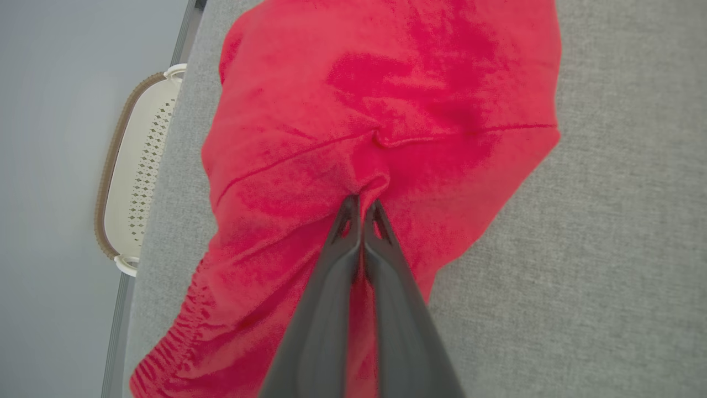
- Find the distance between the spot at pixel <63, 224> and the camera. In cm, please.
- Approximately 35.6 cm
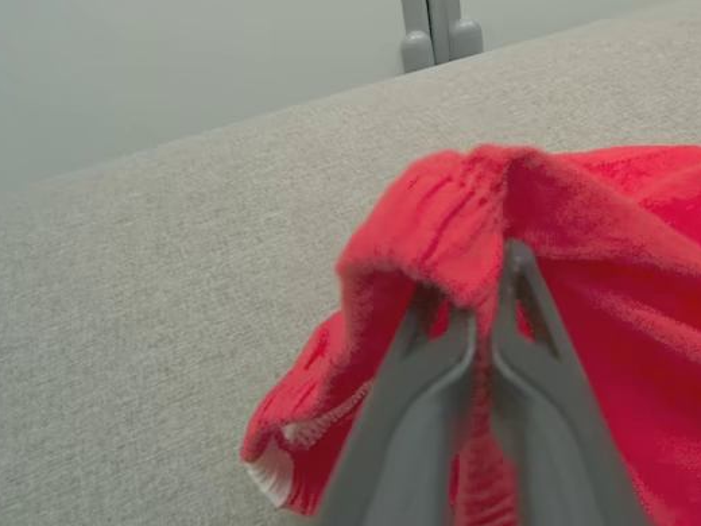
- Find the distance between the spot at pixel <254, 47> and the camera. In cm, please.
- Approximately 74.5 cm
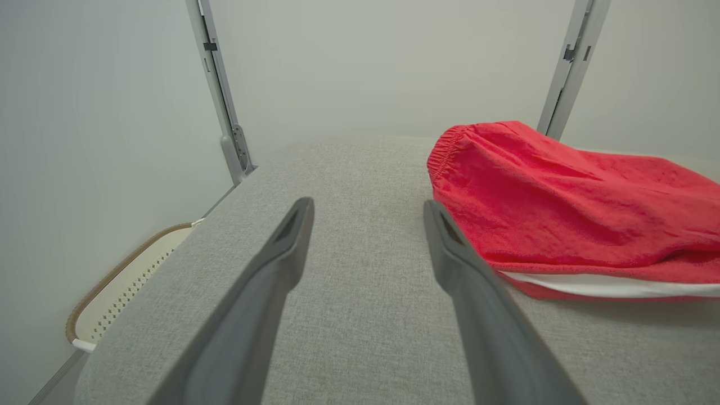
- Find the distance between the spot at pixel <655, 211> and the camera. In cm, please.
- Approximately 18.6 cm
